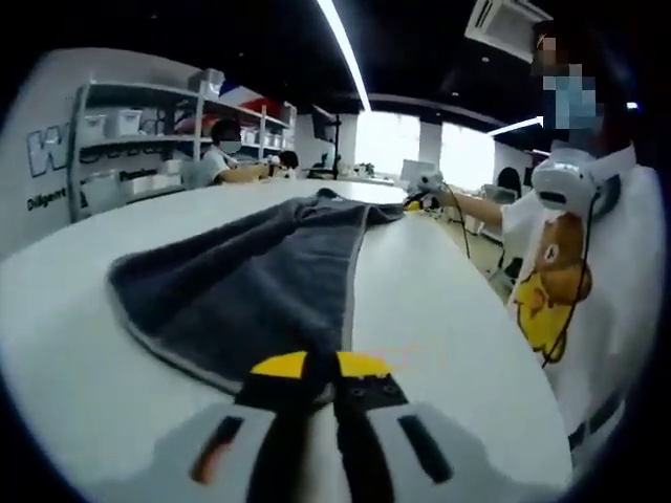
Q: Tell me the distance between the camera and the spot at [358, 105]. Give it in mm.
A: around 5198 millimeters
Q: Estimate the camera's range to the spot at [221, 379]. Give it in mm.
A: around 102 millimeters
Q: depth from camera for the spot at [333, 245]
Give it in mm.
A: around 308 millimeters
Q: Find the distance between the spot at [344, 237] and the camera. Give it in mm.
A: around 346 millimeters
Q: closest to cam between the spot at [480, 167] and the spot at [326, 241]?
A: the spot at [326, 241]
Q: For this image, determine the depth of the spot at [431, 156]. Give it in mm.
A: around 5412 millimeters
Q: Distance from the spot at [431, 156] to the spot at [221, 379] in mm?
A: around 6663 millimeters
